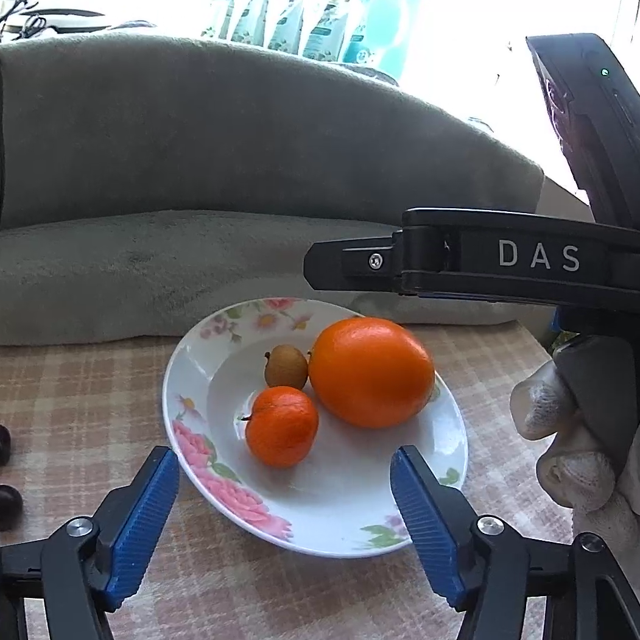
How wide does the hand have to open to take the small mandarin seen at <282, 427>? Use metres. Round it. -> approximately 0.03 metres
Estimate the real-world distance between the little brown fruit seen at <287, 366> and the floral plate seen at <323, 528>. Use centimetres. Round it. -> approximately 10 centimetres
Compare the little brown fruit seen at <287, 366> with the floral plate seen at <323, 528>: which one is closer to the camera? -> the floral plate
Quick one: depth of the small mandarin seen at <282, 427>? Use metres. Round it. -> approximately 0.18 metres
